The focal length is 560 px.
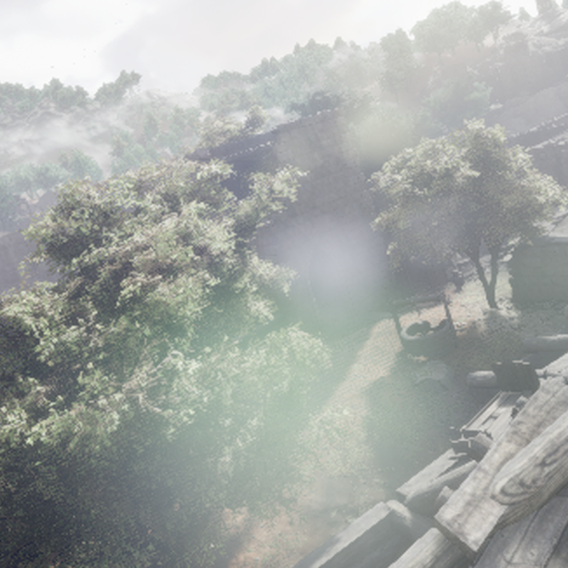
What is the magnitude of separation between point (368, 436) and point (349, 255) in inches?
459

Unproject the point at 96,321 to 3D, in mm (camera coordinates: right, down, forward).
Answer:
(-3568, 610, 11781)

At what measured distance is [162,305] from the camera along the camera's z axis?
30.6ft

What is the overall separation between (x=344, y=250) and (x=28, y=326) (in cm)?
1760

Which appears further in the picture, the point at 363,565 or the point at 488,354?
the point at 488,354

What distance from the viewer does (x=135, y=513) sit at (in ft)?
32.3

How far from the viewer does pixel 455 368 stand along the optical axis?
18597mm

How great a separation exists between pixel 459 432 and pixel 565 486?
585 cm

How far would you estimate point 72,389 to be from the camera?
35.0 feet

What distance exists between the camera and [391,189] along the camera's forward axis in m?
23.3

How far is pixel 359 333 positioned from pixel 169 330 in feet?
45.7

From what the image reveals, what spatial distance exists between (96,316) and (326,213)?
50.9 feet

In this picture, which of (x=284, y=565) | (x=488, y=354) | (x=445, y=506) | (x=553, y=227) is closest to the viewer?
(x=445, y=506)

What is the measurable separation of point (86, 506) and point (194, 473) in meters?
1.72

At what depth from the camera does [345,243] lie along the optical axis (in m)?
26.5

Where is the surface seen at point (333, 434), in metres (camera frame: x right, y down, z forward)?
(0.98, 2.66, 10.79)

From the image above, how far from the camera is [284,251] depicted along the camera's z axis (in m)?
24.8

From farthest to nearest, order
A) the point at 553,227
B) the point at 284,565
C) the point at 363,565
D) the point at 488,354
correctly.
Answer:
the point at 553,227 > the point at 488,354 > the point at 284,565 > the point at 363,565

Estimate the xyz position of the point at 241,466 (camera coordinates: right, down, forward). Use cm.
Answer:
(-64, 299, 1040)

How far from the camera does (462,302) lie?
24.9 m

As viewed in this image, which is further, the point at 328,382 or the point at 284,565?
the point at 328,382

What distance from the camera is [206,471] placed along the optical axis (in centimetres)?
1051

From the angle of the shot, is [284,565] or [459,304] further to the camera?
[459,304]
